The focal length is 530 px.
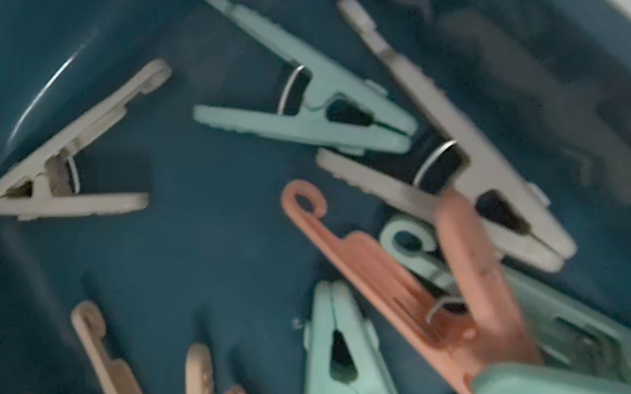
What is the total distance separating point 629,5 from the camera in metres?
0.158

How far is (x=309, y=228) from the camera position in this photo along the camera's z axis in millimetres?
153

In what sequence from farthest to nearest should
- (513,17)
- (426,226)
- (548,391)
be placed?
1. (426,226)
2. (548,391)
3. (513,17)

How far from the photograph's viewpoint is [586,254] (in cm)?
15.6

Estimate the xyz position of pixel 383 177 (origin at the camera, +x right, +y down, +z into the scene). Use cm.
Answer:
(1.5, -0.5, 14.9)

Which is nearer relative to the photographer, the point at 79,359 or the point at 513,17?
the point at 513,17

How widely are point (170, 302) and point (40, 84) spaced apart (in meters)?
0.082

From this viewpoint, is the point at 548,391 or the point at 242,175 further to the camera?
the point at 242,175

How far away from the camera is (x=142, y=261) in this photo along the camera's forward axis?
0.168m

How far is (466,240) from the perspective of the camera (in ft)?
0.446

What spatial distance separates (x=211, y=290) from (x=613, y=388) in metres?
0.094

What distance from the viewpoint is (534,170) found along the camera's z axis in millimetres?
152

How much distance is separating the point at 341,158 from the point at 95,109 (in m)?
0.075

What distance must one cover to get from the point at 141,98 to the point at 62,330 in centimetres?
7.7

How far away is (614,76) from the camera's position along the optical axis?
101 mm

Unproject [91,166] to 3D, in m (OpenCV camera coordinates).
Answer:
(-0.075, -0.009, 0.168)

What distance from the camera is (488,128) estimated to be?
154mm

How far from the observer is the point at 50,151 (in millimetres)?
157

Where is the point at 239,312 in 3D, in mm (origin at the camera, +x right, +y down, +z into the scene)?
(-24, 33, 167)

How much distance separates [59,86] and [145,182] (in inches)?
1.74

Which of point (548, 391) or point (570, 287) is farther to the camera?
point (570, 287)

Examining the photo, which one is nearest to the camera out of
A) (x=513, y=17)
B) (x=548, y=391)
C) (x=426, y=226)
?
(x=513, y=17)

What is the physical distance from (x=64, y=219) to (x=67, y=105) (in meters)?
0.038
